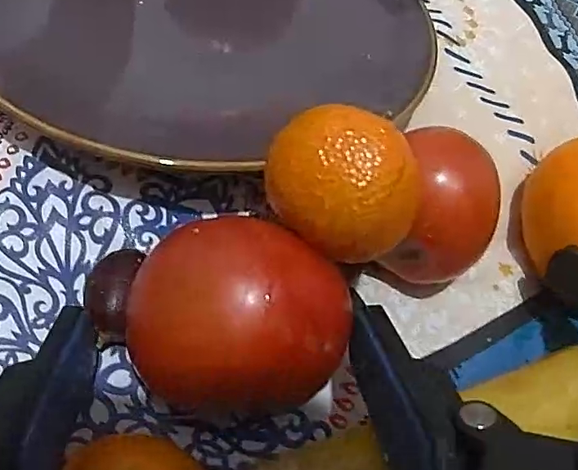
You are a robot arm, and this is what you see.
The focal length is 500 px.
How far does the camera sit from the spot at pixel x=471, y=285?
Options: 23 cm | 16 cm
16 cm

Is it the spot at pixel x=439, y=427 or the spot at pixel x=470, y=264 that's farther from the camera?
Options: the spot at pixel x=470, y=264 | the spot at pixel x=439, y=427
the spot at pixel x=470, y=264

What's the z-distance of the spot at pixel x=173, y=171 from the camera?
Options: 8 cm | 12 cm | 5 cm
12 cm

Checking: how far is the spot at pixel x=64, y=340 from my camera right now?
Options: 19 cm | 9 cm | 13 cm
9 cm

